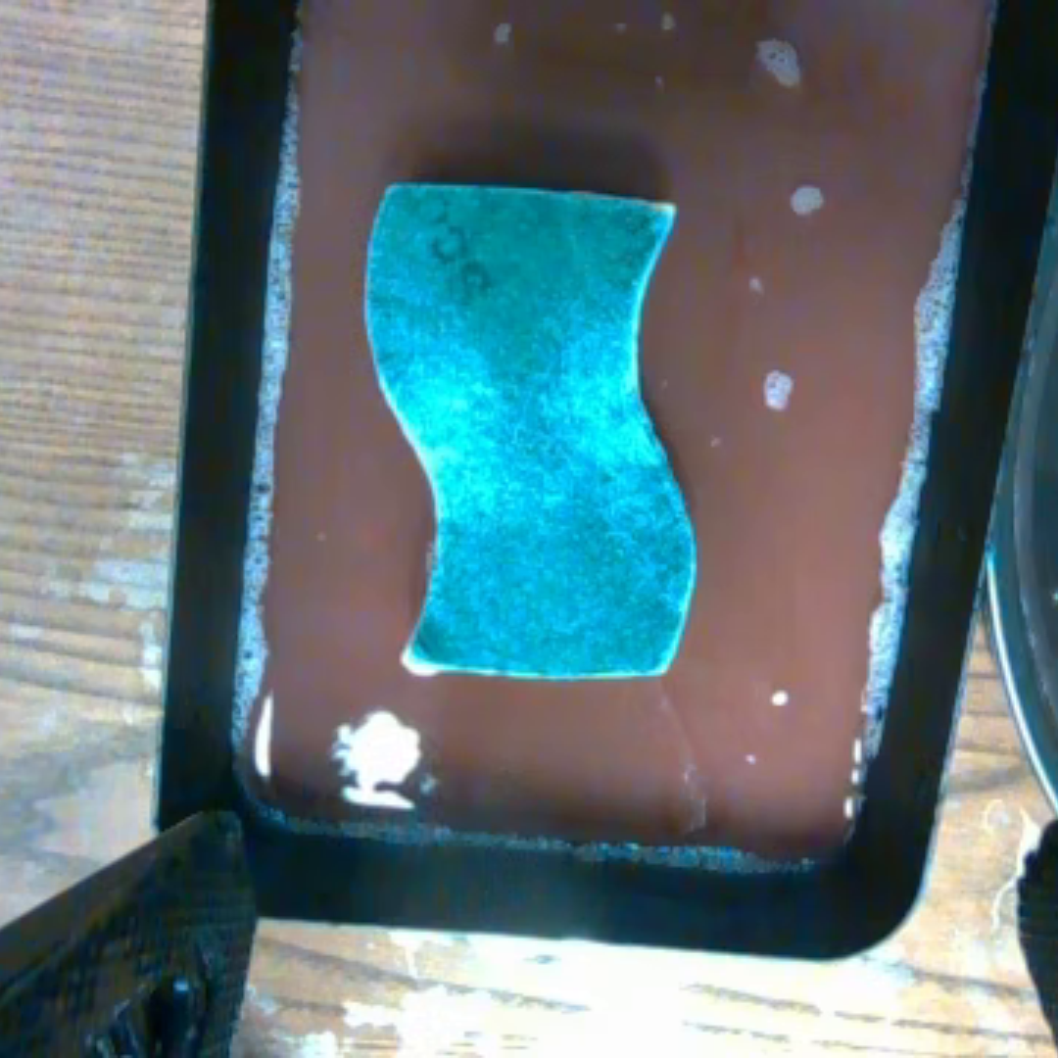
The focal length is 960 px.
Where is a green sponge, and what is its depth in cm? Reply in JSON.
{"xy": [509, 268], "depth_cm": 21.8}
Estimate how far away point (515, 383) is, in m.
0.223
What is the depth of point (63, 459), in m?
0.244
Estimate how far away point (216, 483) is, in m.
0.226
